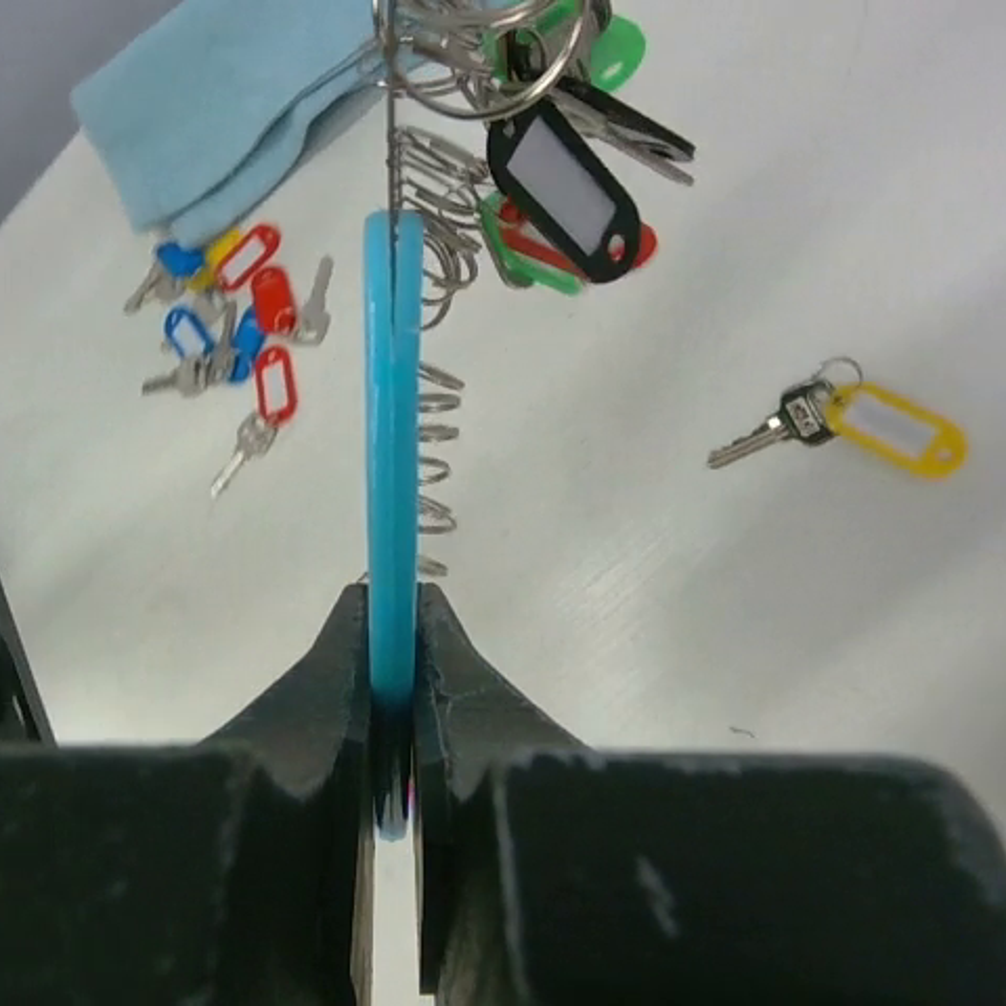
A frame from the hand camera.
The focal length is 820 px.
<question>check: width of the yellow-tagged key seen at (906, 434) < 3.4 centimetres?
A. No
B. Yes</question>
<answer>B.</answer>
